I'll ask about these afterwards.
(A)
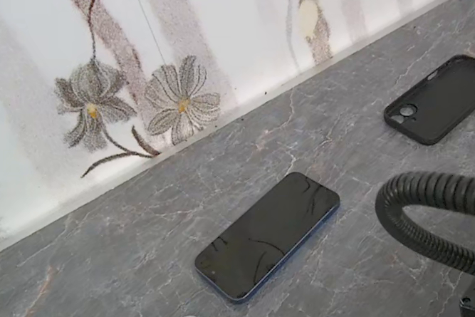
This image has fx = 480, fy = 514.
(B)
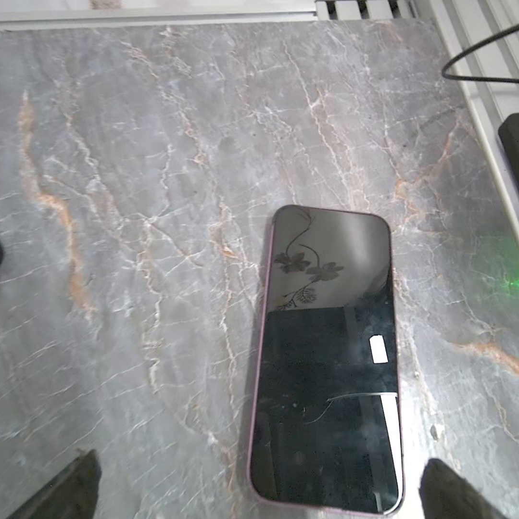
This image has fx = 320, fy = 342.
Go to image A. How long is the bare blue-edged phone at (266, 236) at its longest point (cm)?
15 centimetres.
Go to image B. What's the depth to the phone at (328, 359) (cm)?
17 centimetres.
